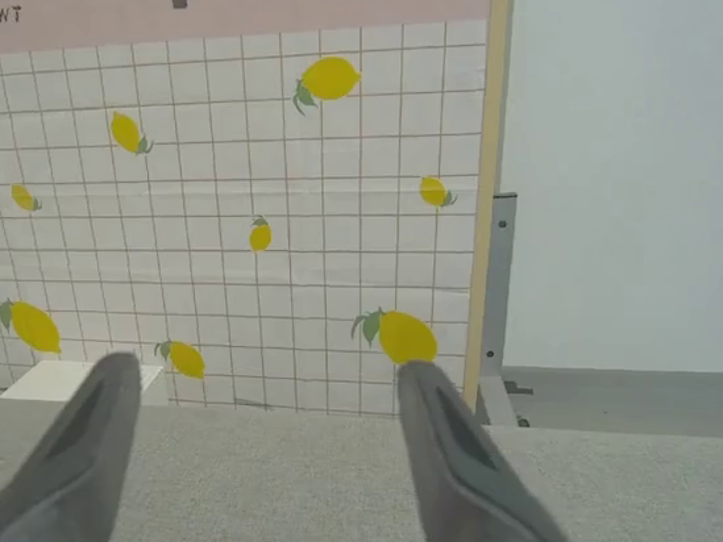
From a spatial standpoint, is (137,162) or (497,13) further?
(137,162)

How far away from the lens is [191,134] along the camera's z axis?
2.867 feet

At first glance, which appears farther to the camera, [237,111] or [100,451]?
[237,111]

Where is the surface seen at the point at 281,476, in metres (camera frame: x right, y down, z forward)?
(-0.046, 0.119, 0.367)

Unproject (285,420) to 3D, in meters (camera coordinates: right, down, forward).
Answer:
(-0.053, 0.104, 0.444)

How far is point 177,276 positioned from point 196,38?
1.092 ft

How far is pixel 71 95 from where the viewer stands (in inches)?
34.09

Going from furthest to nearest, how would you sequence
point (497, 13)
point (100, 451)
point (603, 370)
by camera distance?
point (603, 370) > point (497, 13) > point (100, 451)

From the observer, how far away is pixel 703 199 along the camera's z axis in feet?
3.382

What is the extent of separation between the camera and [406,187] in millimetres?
876

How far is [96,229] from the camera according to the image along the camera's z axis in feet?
3.041

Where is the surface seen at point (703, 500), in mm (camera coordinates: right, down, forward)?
(177, 121, 365)

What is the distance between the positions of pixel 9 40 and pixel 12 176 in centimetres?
19.3

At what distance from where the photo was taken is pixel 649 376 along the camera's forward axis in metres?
1.127

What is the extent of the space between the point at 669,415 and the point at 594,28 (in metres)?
0.619

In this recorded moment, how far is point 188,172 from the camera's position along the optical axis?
89.1cm

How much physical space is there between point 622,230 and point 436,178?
347 millimetres

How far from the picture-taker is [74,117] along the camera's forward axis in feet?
2.872

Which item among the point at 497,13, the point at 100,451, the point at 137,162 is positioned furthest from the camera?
the point at 137,162

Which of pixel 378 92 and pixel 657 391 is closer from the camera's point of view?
pixel 378 92

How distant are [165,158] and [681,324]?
82.3 centimetres

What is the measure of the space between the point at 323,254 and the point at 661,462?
57.5 centimetres

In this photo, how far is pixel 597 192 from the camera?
1.037 metres
